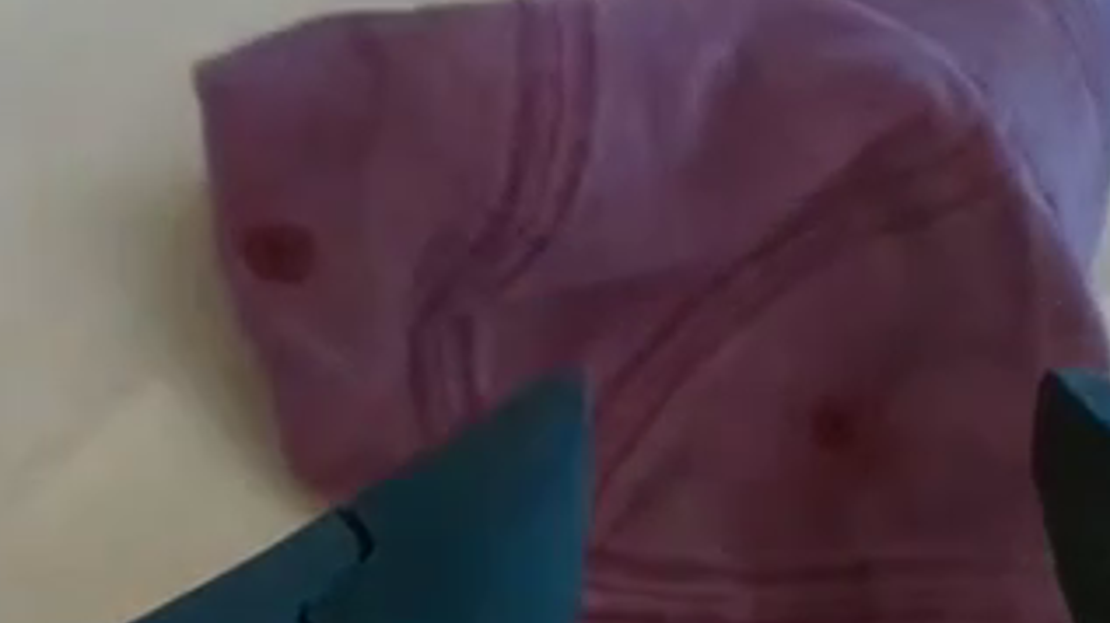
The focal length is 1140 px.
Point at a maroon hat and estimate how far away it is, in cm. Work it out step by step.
Location: (709, 176)
Edges: (246, 325), (1101, 325)
Apparent size = 1101 − 246 = 855 px
Actual size ≈ 14.0 cm
Depth = focal length × actual size / apparent size = 1140 × 14.0 / 855 = 18.7 cm
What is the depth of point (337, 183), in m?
0.16
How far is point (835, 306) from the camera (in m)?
0.20
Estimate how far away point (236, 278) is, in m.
0.16
